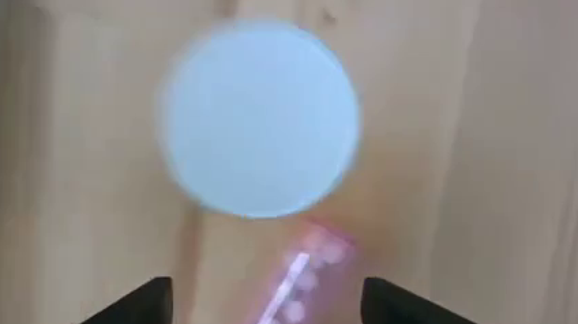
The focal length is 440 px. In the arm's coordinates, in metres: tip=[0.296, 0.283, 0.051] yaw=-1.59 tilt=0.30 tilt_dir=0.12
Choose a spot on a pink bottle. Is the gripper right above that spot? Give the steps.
Pink bottle: pixel (284, 308)
Where the gripper would land: (269, 264)
Gap right in the image ≈ 0.005 m
Gap up in the image ≈ -0.017 m
Image right, in the arm's axes = (cos(yaw), sin(yaw)) = (cos(-1.59), sin(-1.59)) = (-0.019, -1.000)
Image up, in the arm's axes = (-sin(yaw), cos(yaw)) = (1.000, -0.019)
Move = gap right × image right + gap up × image up = 0.005 × (-0.019, -1.000) + (-0.017) × (1.000, -0.019) = (-0.017, -0.005) m
Target = tip + move = (0.296, 0.283) + (-0.017, -0.005) = (0.279, 0.278) m
Length of the move = √((-0.017)² + (-0.005)²) = 0.018 m
Lined up (within 0.02 m)? 0.018 < 0.02, so yes
